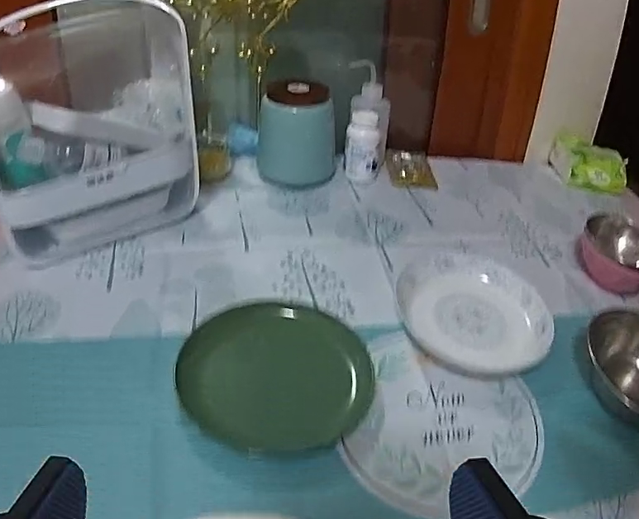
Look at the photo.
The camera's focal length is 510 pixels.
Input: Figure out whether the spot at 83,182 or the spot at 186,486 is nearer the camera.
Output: The spot at 186,486, it seems.
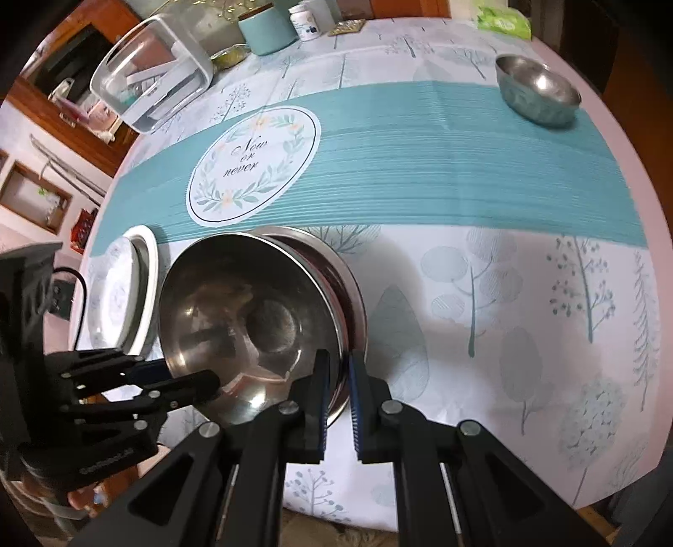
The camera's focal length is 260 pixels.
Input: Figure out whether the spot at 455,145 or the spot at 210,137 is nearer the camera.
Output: The spot at 455,145, it seems.
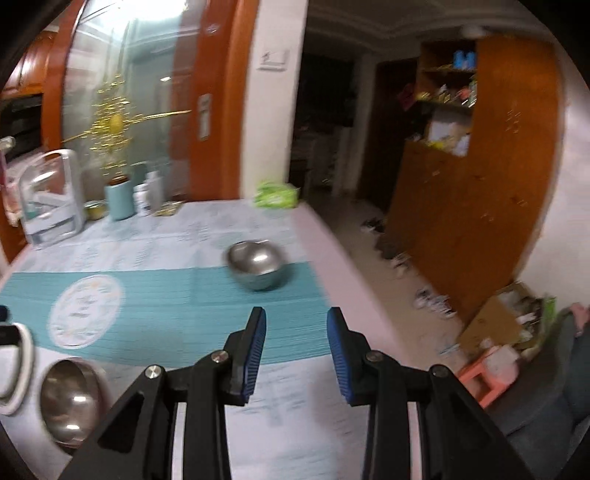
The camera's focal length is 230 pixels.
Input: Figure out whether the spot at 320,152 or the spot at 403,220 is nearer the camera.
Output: The spot at 403,220, it seems.
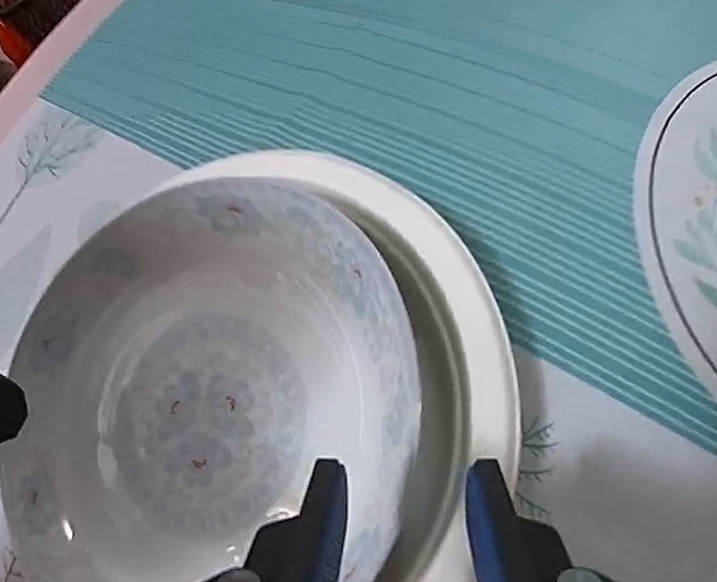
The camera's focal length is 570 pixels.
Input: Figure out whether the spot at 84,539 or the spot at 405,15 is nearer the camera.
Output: The spot at 84,539, it seems.
